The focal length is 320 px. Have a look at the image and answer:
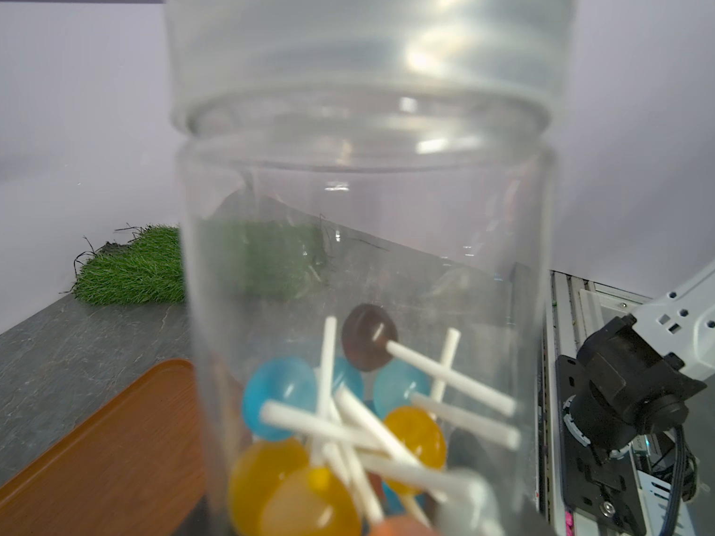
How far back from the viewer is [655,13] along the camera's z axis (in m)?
0.423

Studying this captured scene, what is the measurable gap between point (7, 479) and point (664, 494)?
0.671m

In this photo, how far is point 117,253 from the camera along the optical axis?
1.719ft

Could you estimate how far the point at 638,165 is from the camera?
51.1 cm

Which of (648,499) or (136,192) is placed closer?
(648,499)

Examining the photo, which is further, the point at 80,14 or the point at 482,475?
the point at 80,14

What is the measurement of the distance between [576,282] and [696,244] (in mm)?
179

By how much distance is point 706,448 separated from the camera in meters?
0.379

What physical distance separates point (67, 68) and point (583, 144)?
79.9 cm

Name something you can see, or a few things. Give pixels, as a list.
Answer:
- candies (339, 430)
- jar (364, 235)

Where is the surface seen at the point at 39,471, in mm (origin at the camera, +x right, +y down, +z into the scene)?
(-317, 190, 311)

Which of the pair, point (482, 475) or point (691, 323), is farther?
point (482, 475)

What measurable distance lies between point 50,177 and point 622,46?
849mm

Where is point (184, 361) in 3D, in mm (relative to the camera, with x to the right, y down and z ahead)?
(-227, 116, 413)

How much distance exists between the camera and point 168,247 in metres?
0.545

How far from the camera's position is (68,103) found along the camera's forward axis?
1.533ft

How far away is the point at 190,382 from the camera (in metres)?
0.394

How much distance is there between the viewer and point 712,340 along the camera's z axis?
0.819 ft
